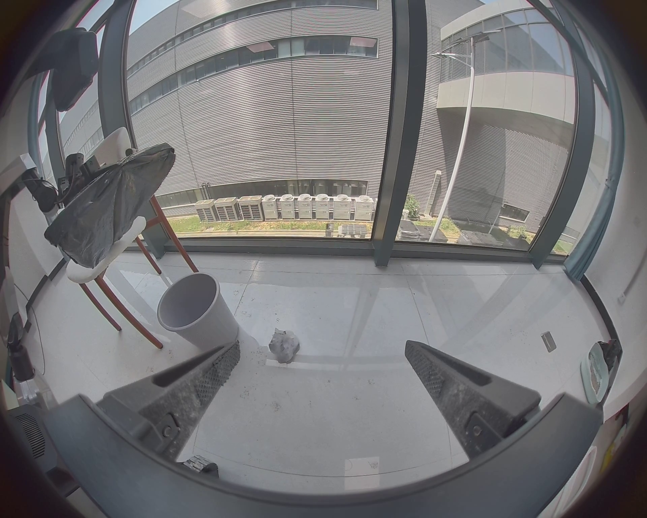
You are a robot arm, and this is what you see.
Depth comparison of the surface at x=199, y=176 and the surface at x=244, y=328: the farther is the surface at x=199, y=176.
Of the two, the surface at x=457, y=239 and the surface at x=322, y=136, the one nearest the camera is the surface at x=322, y=136.
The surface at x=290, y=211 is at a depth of 35.5 inches.
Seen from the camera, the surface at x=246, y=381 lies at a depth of 19.0 inches.
